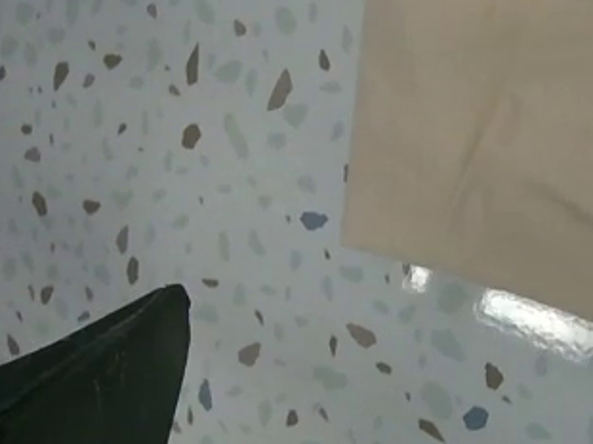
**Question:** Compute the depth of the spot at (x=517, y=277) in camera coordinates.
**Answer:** Approximately 367mm.

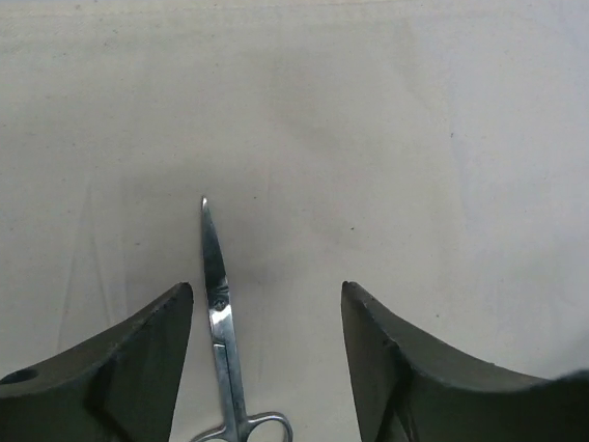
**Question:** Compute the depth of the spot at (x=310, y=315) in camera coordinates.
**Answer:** Approximately 196mm.

